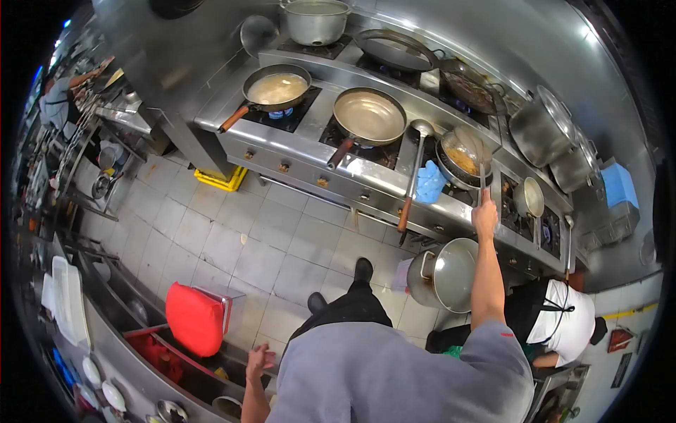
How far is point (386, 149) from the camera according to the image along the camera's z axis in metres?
0.799

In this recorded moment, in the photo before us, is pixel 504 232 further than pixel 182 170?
No

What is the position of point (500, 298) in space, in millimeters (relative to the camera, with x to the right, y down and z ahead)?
(358, 190, 358)

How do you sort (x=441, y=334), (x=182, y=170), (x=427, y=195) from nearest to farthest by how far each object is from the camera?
(x=427, y=195)
(x=441, y=334)
(x=182, y=170)

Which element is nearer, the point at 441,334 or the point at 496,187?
the point at 496,187

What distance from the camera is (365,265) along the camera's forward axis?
1.401 m

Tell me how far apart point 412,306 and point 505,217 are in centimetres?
87.5

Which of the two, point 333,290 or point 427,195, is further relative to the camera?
point 333,290

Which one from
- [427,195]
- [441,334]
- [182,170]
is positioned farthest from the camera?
[182,170]

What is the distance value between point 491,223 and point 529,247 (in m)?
0.600

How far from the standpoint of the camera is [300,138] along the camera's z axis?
2.530ft

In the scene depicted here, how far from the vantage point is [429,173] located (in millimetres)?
741

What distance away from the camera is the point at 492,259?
1.389 ft

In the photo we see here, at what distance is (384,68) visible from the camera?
86.6 cm

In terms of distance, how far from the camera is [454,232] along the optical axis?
91.0 cm

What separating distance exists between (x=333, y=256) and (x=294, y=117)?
921 mm

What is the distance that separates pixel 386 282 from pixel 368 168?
0.911m

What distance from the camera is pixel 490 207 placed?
0.506 meters

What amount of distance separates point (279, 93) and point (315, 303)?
1182 millimetres

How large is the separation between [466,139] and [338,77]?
24.07 inches

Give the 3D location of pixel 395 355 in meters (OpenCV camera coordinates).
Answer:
(0.084, 0.221, 0.275)

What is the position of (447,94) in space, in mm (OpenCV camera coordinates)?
(469, -516, 759)

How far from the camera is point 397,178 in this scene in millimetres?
766
